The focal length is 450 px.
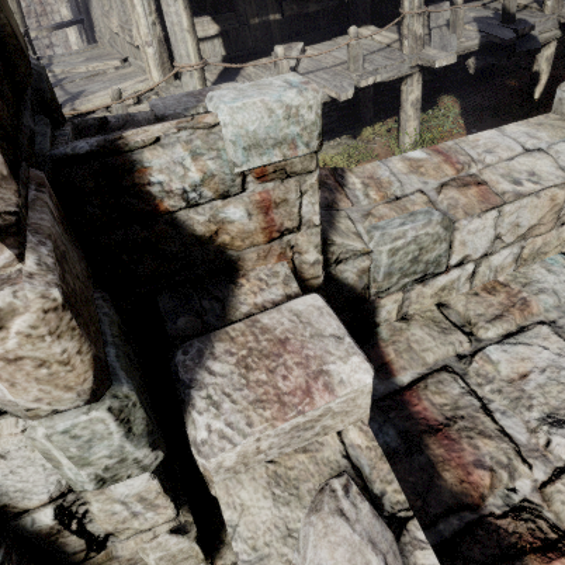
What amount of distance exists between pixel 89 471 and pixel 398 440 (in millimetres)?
2027

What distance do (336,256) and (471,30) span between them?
31.3 feet

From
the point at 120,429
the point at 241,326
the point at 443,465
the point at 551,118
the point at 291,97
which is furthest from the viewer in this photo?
the point at 551,118

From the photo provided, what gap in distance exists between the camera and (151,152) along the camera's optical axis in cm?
184

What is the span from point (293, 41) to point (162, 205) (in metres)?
9.28

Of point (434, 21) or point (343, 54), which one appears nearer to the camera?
point (343, 54)

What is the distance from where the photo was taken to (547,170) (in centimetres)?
353

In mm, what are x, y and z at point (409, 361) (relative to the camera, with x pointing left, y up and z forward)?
(-951, -588, 3366)

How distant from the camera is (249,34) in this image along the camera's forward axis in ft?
30.6

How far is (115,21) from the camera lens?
1060 cm

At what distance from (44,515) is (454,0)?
35.2ft

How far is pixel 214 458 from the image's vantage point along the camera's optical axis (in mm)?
1700

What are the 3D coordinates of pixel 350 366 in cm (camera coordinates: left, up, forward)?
(-28, -34, 187)

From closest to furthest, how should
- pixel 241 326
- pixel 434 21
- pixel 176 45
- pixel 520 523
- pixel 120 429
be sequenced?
pixel 120 429 < pixel 241 326 < pixel 520 523 < pixel 176 45 < pixel 434 21

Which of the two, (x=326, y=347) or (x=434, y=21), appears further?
(x=434, y=21)

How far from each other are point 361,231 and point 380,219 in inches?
7.6

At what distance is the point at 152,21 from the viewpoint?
818 cm

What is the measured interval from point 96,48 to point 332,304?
12.2m

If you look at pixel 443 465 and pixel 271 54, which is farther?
pixel 271 54

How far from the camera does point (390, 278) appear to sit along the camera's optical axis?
10.7 ft

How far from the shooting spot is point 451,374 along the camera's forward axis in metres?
3.25

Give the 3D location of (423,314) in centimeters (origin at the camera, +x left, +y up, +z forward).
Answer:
(-116, -26, 370)

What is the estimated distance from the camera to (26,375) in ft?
3.66
